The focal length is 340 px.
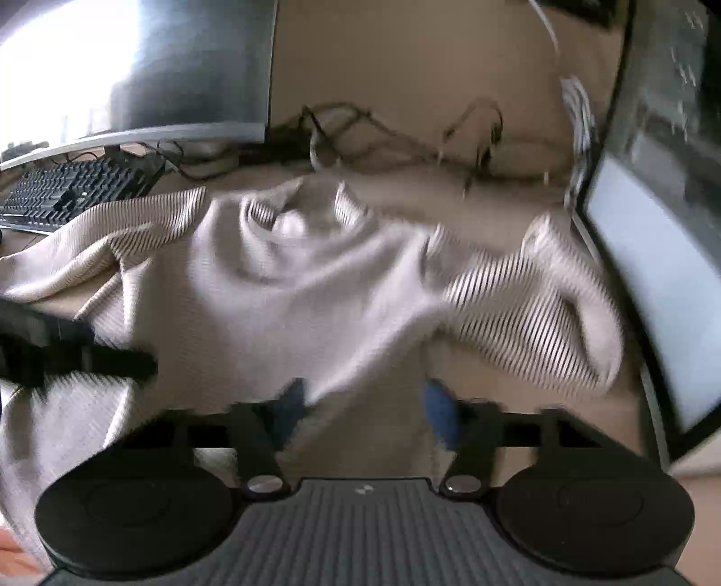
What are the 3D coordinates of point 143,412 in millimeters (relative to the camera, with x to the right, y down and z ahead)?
(-132, 63, 161)

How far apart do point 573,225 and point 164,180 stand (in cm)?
57.7

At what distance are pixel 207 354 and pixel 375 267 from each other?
148mm

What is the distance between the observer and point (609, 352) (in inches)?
8.15

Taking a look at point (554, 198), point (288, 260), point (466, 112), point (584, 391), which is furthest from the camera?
point (554, 198)

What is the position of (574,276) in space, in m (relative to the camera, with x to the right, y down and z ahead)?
(0.170, -0.025, 0.235)

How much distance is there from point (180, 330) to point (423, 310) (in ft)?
0.560

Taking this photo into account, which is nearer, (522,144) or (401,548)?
(401,548)

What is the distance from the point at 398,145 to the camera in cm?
44.0

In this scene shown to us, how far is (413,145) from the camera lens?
16.76 inches

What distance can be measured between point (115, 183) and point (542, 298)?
47.1 cm

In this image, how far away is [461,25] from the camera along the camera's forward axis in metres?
0.304

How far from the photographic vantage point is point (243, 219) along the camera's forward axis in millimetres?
305

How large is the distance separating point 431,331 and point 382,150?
34.0 cm

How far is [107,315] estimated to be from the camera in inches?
8.61

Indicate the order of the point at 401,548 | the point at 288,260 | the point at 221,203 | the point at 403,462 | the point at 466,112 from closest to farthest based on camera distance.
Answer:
1. the point at 401,548
2. the point at 403,462
3. the point at 288,260
4. the point at 221,203
5. the point at 466,112

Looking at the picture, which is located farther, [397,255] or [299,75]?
[299,75]

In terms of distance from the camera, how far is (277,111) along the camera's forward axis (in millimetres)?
443

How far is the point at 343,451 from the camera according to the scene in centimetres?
16.7

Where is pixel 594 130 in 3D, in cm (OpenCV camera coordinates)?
(30.9, -23.8, 32.9)

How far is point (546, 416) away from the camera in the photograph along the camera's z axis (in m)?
0.080

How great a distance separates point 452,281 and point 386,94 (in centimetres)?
29.9
